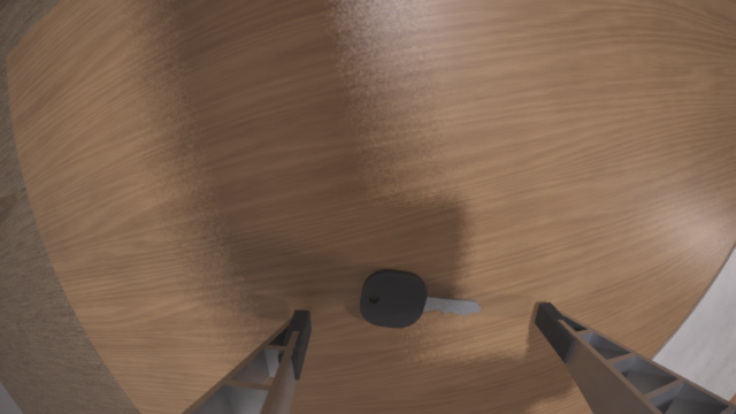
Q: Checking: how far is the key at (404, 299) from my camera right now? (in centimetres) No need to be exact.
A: It's about 12 centimetres away.
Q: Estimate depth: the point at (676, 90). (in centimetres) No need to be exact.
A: Maybe 10 centimetres.
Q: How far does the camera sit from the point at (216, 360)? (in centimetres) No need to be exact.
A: The point at (216, 360) sits about 14 centimetres away.
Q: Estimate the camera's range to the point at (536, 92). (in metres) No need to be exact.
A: Looks like 0.10 metres.
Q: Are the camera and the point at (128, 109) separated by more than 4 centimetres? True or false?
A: true
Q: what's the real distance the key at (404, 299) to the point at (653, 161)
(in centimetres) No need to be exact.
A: Best guess: 13 centimetres.
